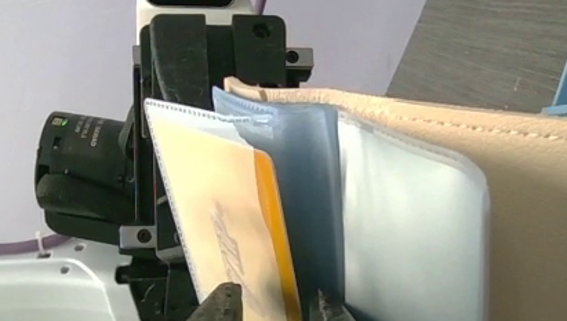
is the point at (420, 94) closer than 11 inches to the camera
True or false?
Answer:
false
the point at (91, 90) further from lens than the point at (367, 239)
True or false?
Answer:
true
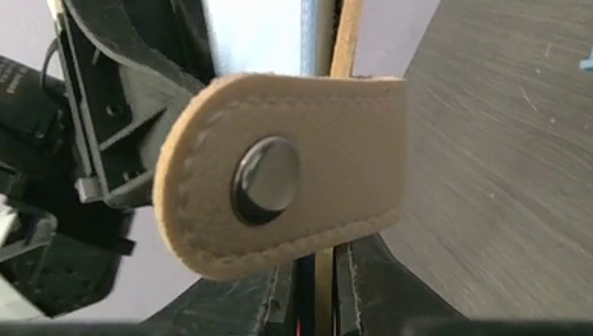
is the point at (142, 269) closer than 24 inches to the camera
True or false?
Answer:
false
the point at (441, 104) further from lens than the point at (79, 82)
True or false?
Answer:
true
